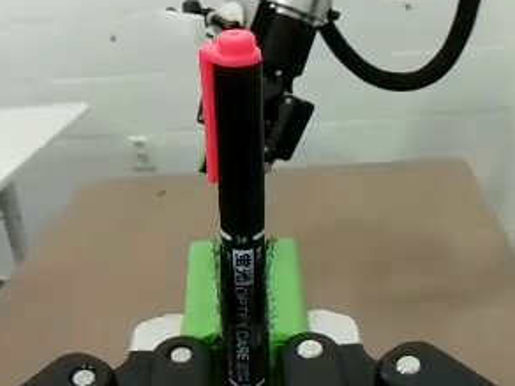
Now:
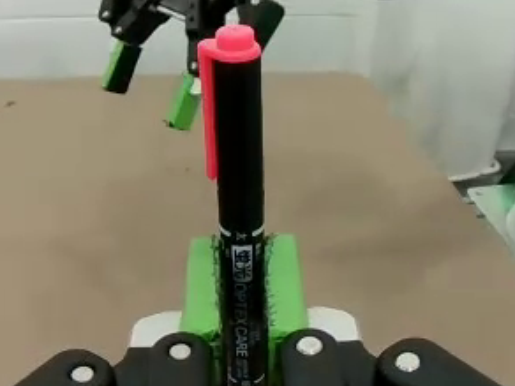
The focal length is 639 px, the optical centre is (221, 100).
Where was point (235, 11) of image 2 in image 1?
[276, 107]
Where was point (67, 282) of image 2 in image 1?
[174, 310]
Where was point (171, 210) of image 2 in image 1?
hidden
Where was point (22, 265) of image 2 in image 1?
[144, 298]
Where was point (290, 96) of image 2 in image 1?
[390, 180]
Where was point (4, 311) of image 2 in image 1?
[124, 326]
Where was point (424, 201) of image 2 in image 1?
[478, 258]
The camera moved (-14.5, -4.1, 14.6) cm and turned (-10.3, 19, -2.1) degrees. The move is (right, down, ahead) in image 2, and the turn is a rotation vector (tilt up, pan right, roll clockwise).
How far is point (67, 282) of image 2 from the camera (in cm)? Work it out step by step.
In image 1: (174, 310)
Lens distortion: too large to triangulate
Estimated depth ≈ 45.7 cm
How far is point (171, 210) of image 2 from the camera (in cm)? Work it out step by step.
In image 1: hidden, so can't triangulate
Estimated depth ≈ 54.7 cm
